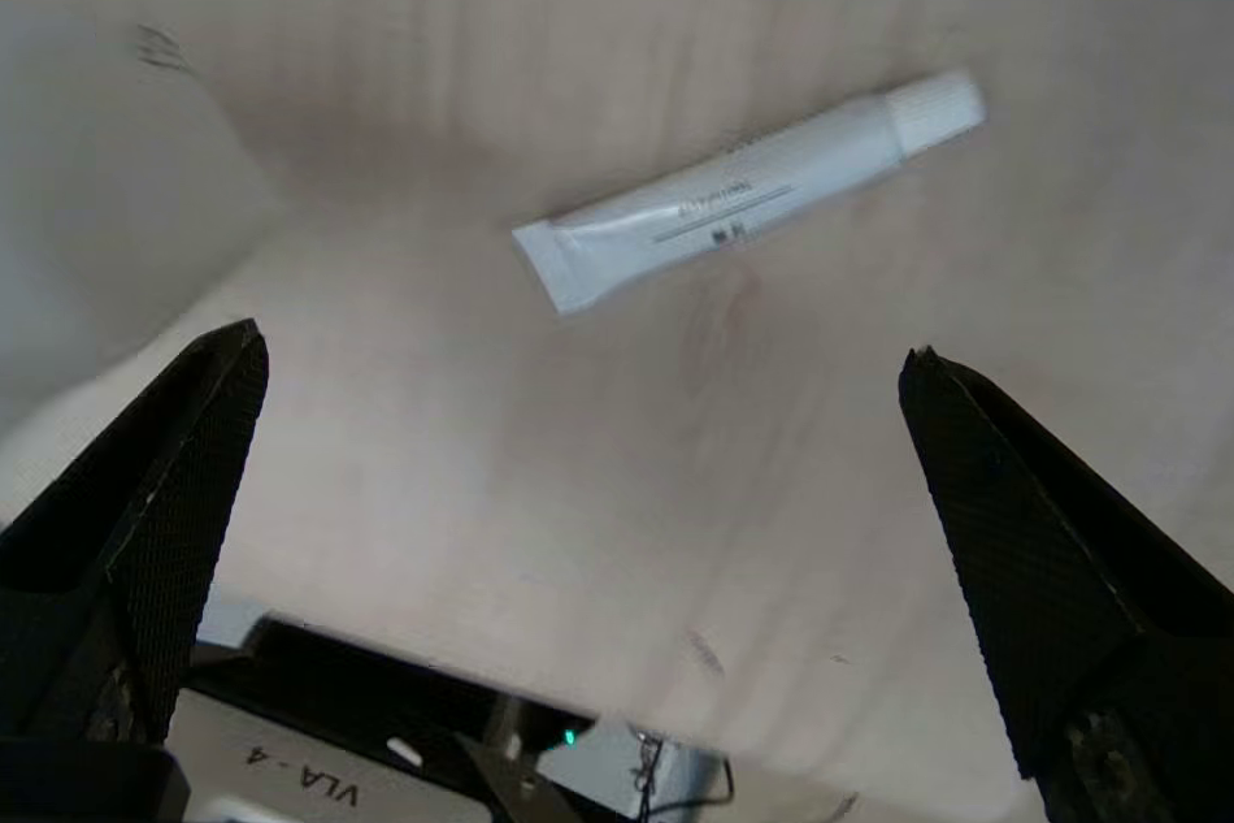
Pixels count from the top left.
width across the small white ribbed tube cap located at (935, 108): 1.3 cm
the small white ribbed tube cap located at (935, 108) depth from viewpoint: 12.5 cm
